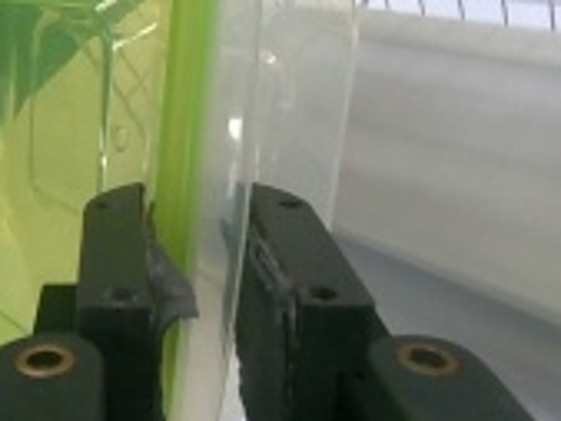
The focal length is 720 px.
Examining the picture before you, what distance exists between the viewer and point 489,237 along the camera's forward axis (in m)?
0.352

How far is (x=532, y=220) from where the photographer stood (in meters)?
0.350

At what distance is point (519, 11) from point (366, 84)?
3.50 inches

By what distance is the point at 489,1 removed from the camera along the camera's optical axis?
44.4 centimetres

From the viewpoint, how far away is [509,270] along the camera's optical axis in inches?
13.32

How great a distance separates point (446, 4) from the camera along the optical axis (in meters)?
0.457

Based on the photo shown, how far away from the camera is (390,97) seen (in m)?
0.424

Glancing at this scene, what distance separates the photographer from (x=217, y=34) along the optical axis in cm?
8.0

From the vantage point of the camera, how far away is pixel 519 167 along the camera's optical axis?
14.50 inches

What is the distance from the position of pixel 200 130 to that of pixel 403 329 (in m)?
0.285

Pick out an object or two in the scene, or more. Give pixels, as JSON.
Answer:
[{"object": "container", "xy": [61, 107]}]

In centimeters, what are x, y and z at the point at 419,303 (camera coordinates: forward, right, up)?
(35.9, 6.3, -4.4)

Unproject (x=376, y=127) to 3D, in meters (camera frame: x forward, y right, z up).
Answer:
(0.413, 0.050, 0.045)
